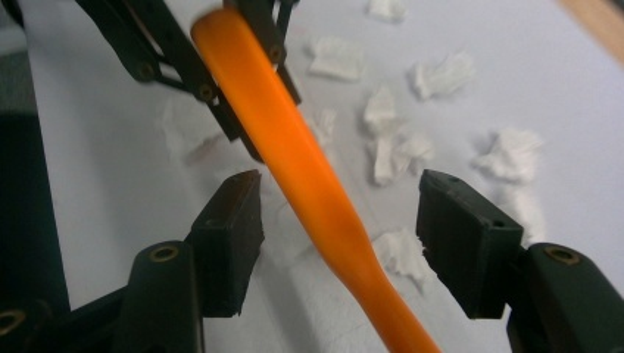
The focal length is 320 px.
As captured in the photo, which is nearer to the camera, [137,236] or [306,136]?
[306,136]

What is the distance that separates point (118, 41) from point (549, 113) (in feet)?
1.067

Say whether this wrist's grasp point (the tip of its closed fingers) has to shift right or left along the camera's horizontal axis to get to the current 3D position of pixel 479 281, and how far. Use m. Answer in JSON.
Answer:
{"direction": "right", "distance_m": 0.029}

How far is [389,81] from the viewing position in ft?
0.916

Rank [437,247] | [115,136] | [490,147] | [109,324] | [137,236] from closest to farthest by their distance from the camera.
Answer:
[109,324] < [437,247] < [137,236] < [115,136] < [490,147]

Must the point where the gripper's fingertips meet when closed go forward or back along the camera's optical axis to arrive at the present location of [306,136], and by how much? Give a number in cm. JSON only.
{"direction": "back", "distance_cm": 1.9}

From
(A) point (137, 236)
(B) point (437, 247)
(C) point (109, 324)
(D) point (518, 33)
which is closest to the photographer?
(C) point (109, 324)

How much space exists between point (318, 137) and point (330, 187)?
15.5cm

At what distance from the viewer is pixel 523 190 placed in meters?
0.237

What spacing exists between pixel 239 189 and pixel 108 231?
17.1 centimetres

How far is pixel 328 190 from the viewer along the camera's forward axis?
0.092 meters

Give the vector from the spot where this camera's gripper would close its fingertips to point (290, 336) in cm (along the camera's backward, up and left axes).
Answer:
(-8.3, -9.2, 2.2)

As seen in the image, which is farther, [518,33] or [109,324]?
[518,33]

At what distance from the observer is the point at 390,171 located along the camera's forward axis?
23.5 centimetres

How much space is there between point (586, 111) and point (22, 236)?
0.451 metres

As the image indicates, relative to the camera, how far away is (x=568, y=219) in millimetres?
242

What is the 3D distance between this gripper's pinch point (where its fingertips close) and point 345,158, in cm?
13.6

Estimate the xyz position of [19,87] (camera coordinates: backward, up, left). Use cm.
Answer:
(-24.7, 6.9, 22.6)

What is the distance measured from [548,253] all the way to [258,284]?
17.2 centimetres

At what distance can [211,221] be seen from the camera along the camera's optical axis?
0.072 m

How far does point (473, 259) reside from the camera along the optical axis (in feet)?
0.238

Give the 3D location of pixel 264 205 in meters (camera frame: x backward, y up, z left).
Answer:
(-0.224, -0.020, 0.033)

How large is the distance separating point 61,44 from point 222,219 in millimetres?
295

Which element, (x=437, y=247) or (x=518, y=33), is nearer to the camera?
(x=437, y=247)

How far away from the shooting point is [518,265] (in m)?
0.069

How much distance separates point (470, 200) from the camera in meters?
0.079

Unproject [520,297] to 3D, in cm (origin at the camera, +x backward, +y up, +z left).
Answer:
(-6.6, -2.6, -4.4)
